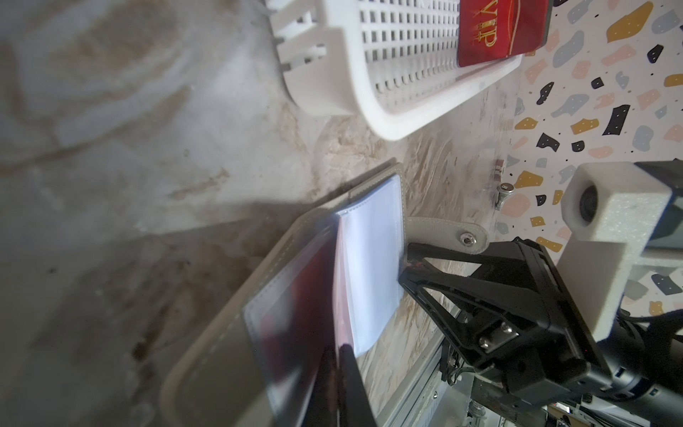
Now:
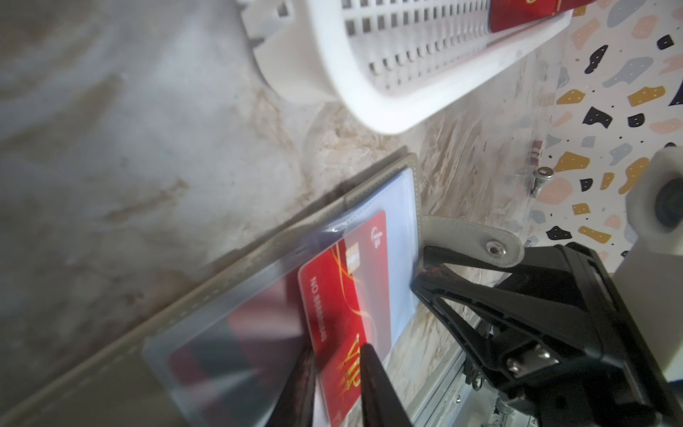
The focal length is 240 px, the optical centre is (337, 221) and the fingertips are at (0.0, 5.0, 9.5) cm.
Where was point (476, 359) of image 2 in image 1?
[454, 341]
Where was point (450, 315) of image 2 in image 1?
[432, 303]
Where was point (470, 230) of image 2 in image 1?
[447, 226]
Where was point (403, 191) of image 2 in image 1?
[392, 194]
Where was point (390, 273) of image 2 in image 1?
[380, 266]
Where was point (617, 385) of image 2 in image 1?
[561, 347]
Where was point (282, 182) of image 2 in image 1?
[297, 178]
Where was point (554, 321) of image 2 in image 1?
[514, 301]
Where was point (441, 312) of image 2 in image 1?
[424, 301]
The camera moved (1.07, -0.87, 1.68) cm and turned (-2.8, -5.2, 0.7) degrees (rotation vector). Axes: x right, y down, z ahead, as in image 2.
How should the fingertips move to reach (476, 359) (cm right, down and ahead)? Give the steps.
Match in image 1: (454, 341)
Lens distortion: small
Without the rotation = (454, 341) rotated by (2.8, 5.2, -0.7) degrees = (481, 331)
Disparity in y = 331 - 359 = -28 px
Pixels from centre = 331 - 221 = 110 px
Depth = (focal length * move down - pixels from centre * move ahead) / disparity = (240 * (-0.87) - 110 * 1.68) / (-28) = (-208.8 - 184.8) / (-28) = -393.6 / (-28) = 14.1 cm
Right of the camera ≈ 8.2 cm
Down from the camera ≈ 7.6 cm
From the fingertips = (right, down, depth) - fingertips = (8.2, 7.6, 14.1) - (0.0, 5.0, 9.5) = (8.2, 2.6, 4.6) cm
Is that point where the fingertips would close? no
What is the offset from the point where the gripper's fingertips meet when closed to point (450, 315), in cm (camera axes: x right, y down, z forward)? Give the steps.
Match in image 1: (432, 303)
Lens distortion: small
Without the rotation = (432, 303) rotated by (2.8, 5.2, -0.7) degrees = (457, 292)
Disparity in y = 292 - 315 = -23 px
Pixels from centre = 292 - 221 = 71 px
Depth = (focal length * move down - pixels from centre * move ahead) / disparity = (240 * (-0.87) - 71 * 1.68) / (-23) = (-208.8 - 119.28) / (-23) = -328.08 / (-23) = 14.3 cm
Right of the camera ≈ 6.8 cm
Down from the camera ≈ 5.2 cm
From the fingertips = (right, down, depth) - fingertips = (6.8, 5.2, 14.3) - (0.0, 5.0, 9.5) = (6.8, 0.2, 4.8) cm
Is that point where the fingertips would close? no
